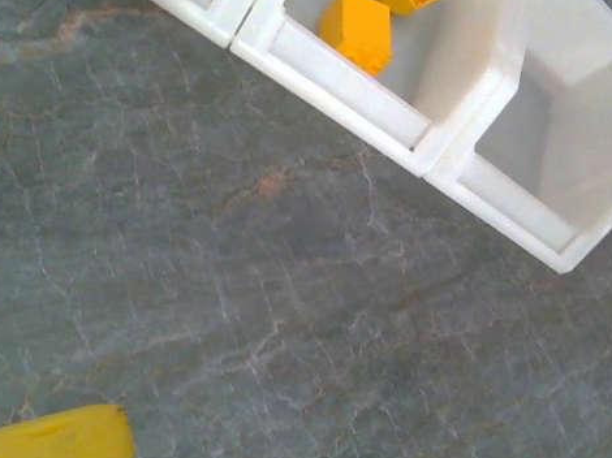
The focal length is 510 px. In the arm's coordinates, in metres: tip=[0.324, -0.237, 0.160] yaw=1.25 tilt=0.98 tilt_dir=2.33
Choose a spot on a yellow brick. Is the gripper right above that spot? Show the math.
Yellow brick: at (356, 24)
Spot straight below the gripper: (175, 432)
Offset right in the image ≈ 0.059 m
Offset up in the image ≈ 0.210 m
Image right, in the arm's axes = (cos(yaw), sin(yaw)) = (cos(1.25), sin(1.25)) = (0.315, 0.949)
Image up, in the arm's axes = (-sin(yaw), cos(yaw)) = (-0.949, 0.315)
Move = offset right × image right + offset up × image up = 0.059 × (0.315, 0.949) + 0.210 × (-0.949, 0.315) = (-0.181, 0.122) m
Target = tip + move = (0.324, -0.237) + (-0.181, 0.122) = (0.143, -0.115) m
Length of the move = √((-0.181)² + 0.122²) = 0.218 m
Lined up (within 0.02 m)? 0.218 ≥ 0.02, so no
